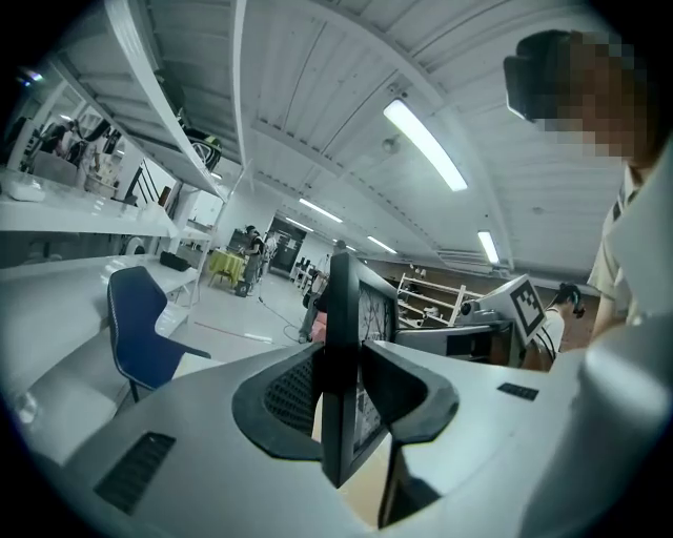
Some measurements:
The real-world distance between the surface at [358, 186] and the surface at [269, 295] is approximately 3.28 m.
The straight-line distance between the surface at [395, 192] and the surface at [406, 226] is 0.98 m.
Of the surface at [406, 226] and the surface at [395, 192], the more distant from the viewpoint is the surface at [406, 226].
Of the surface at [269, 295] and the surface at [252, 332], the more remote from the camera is the surface at [269, 295].
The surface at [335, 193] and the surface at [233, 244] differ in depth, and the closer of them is the surface at [335, 193].
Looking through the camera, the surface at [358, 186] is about 2.77 m away.
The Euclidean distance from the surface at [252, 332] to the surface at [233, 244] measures 3.84 m.
